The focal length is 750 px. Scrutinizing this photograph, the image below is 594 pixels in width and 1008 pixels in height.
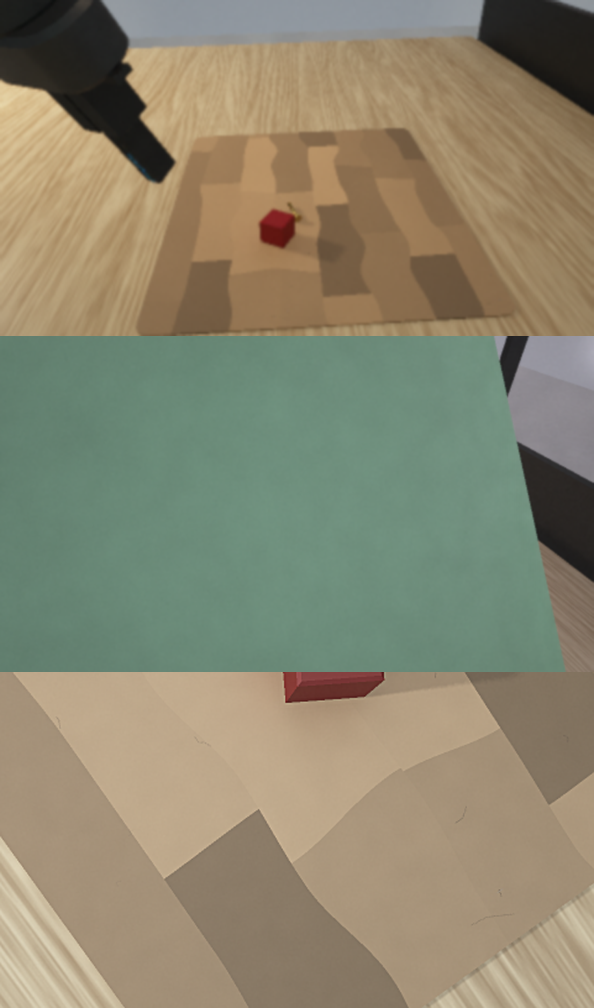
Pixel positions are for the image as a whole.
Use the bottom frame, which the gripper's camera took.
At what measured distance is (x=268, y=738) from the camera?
10.04 inches

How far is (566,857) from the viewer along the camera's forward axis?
0.889 ft

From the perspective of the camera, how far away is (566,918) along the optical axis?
273 millimetres

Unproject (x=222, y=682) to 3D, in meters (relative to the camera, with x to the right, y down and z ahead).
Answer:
(-0.025, -0.053, 0.253)

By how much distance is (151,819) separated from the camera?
24.8cm

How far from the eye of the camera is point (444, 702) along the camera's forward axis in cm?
26.5

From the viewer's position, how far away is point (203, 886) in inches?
9.86

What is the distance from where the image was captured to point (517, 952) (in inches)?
10.62

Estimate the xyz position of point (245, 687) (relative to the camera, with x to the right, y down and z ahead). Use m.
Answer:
(-0.018, -0.051, 0.254)

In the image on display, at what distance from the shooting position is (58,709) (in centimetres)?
24.4

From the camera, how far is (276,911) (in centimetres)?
25.4

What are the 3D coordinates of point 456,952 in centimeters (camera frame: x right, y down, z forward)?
(5.5, 3.9, 26.4)
